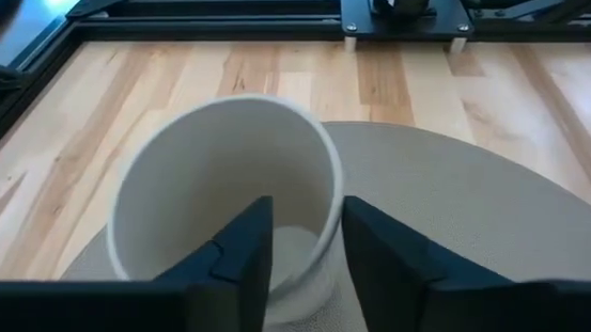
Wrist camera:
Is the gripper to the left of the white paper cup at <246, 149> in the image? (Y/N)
N
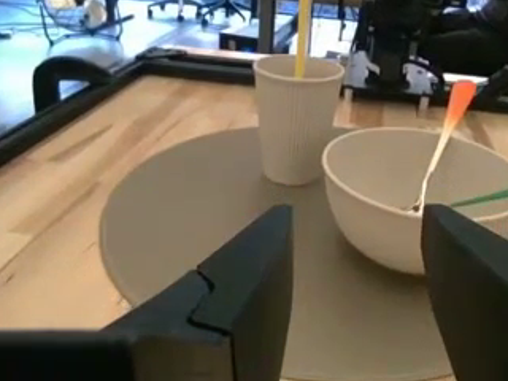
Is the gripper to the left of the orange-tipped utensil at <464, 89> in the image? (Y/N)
Y
